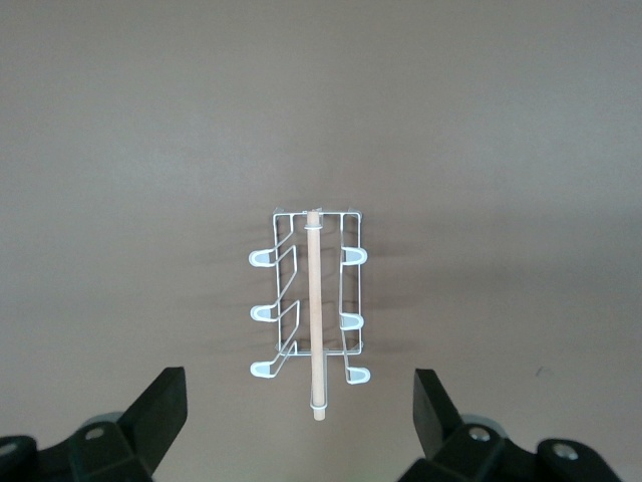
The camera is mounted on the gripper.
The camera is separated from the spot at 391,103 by 571mm.
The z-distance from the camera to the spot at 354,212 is 595mm.
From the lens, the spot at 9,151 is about 587mm away.
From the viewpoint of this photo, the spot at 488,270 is 608mm away.
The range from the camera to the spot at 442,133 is 576mm.
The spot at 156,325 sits 631mm from the camera.
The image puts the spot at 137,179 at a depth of 593mm.
